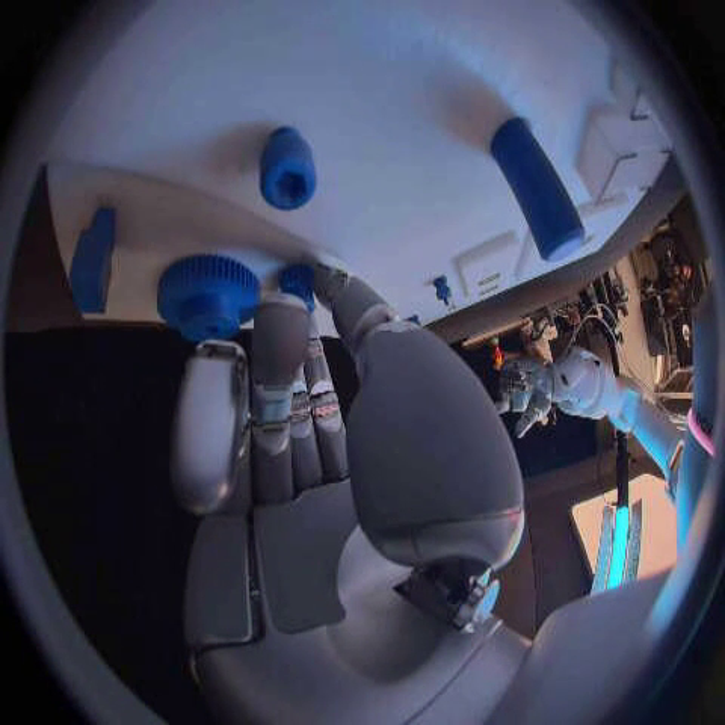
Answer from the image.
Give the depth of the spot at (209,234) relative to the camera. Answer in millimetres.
67 mm
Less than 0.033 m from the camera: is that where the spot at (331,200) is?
no
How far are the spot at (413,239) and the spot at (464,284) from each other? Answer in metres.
0.107 m
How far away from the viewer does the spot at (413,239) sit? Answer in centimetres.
10.5 cm
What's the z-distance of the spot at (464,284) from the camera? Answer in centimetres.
18.1 cm
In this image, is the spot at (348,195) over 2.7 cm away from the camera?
yes
